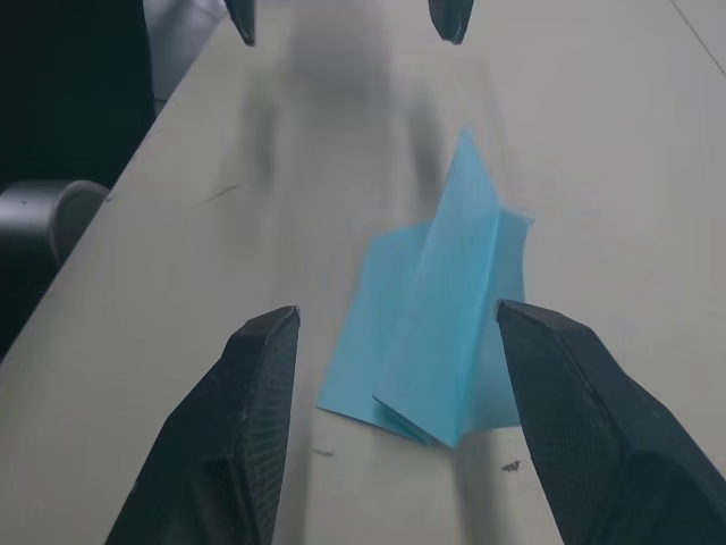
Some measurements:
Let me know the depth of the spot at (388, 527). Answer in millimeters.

121

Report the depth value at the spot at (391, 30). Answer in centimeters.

27.7

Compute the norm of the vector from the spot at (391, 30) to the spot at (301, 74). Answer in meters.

0.080

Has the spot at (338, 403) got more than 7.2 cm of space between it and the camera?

Yes.

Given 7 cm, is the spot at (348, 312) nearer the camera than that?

No.

